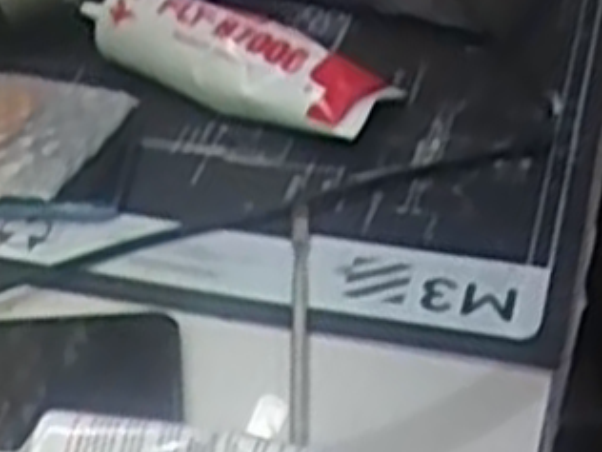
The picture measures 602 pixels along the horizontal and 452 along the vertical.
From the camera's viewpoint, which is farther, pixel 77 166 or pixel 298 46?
pixel 298 46

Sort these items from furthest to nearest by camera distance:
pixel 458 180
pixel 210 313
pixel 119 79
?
pixel 119 79, pixel 458 180, pixel 210 313

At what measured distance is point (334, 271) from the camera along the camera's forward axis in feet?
1.79

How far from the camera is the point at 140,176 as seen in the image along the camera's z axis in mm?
609

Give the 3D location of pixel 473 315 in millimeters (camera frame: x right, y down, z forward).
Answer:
(64, 33, 526)

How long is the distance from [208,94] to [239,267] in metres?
0.12

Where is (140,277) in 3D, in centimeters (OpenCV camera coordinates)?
(-6.2, 2.0, 54.0)

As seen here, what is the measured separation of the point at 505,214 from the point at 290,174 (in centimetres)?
9.4

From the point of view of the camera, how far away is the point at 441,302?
532 millimetres

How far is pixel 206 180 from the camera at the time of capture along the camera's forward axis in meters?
0.60

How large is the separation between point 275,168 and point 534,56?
0.13 metres

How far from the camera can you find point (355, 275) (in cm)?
54.4

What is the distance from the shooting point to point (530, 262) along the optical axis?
546 mm

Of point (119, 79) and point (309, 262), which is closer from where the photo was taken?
point (309, 262)

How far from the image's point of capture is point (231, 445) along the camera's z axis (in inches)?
16.70

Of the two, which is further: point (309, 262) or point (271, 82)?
point (271, 82)

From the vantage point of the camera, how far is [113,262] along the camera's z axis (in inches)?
21.53

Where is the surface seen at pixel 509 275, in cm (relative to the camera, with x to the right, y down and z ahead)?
(7.9, 1.9, 54.0)

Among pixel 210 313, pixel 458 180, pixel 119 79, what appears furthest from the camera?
pixel 119 79

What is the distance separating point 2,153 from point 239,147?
4.17 inches

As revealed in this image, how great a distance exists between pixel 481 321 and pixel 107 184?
0.573 ft

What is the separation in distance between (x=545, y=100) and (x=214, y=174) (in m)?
0.16

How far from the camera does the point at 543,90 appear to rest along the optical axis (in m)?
0.65
